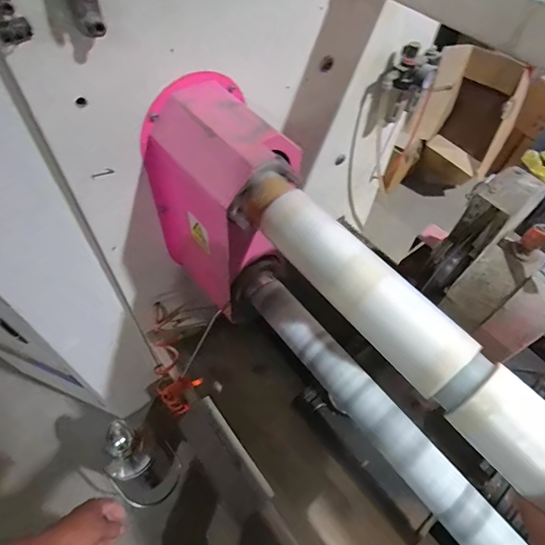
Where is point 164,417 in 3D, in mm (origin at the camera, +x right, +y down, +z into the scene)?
(-380, 510, 1359)

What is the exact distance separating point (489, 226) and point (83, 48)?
1.819 feet

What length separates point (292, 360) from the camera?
1046mm

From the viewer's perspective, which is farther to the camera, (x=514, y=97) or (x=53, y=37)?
(x=514, y=97)

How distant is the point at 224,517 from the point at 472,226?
3.902ft

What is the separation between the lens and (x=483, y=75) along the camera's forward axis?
6.451ft

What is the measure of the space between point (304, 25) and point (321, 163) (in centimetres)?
39.2

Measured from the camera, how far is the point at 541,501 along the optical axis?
1.157 ft

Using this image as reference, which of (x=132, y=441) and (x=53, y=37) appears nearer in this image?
(x=53, y=37)

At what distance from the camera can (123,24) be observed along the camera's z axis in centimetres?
46.2

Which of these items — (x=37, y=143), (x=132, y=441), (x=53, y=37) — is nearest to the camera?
(x=53, y=37)

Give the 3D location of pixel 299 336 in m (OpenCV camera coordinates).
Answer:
(0.051, 0.120, 0.714)

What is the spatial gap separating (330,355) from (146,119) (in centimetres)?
50.7

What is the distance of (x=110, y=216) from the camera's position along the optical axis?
2.270 ft

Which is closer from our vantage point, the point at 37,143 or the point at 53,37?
the point at 53,37

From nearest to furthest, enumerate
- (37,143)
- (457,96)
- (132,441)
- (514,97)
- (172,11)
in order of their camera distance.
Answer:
1. (172,11)
2. (37,143)
3. (132,441)
4. (514,97)
5. (457,96)

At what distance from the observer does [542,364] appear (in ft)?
2.93

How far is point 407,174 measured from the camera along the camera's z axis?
212.2 centimetres

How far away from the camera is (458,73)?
2.00 meters

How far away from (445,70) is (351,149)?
1.32 meters

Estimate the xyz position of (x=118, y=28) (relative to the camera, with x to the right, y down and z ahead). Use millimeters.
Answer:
(-189, -302, 461)

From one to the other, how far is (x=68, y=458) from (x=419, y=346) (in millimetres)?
1411

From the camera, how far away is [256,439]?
105.2cm
